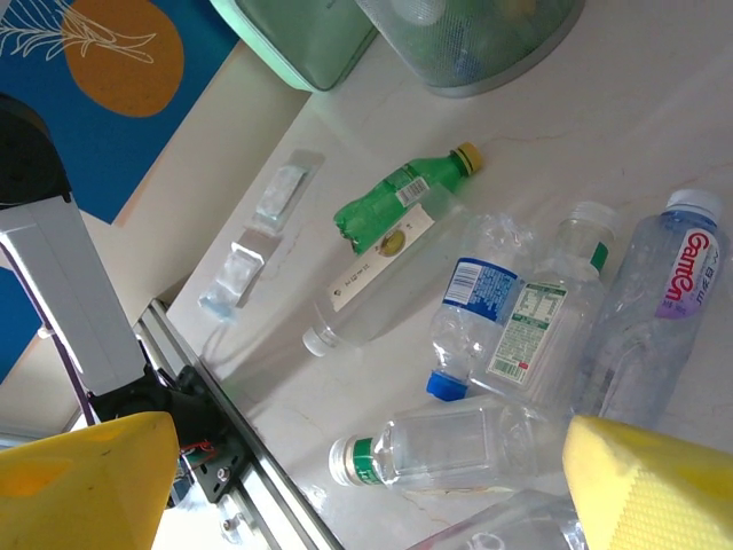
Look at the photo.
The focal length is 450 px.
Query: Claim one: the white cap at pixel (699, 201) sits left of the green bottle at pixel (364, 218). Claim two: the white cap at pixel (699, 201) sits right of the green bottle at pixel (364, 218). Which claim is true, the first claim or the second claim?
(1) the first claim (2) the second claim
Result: (2) the second claim
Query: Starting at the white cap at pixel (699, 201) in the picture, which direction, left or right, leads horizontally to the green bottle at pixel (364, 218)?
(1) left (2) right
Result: (1) left
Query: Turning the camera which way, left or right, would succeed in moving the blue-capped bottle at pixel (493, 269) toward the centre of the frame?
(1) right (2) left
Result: (1) right
